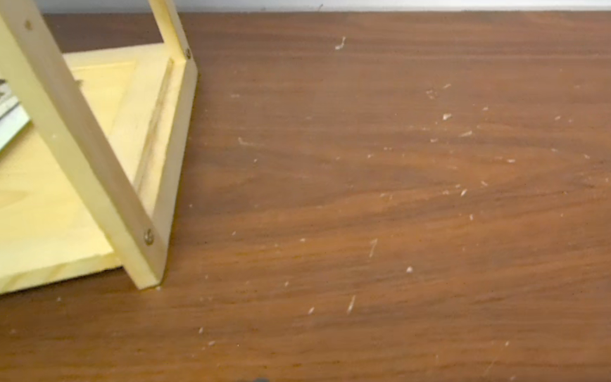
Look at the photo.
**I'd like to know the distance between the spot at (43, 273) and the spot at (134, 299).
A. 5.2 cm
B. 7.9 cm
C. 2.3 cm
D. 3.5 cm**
D.

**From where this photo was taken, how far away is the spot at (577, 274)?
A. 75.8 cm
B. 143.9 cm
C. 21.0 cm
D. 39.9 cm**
C.

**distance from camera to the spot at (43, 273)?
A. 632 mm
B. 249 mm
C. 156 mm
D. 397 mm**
B.

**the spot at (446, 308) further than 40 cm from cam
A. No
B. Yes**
A.

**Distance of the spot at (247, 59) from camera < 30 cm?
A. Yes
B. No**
B.

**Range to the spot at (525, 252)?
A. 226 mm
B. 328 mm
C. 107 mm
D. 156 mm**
A.

